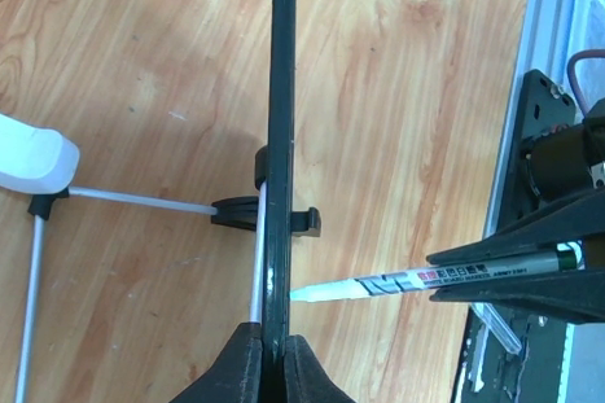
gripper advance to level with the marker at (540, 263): 7 centimetres
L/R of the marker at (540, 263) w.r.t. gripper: Right
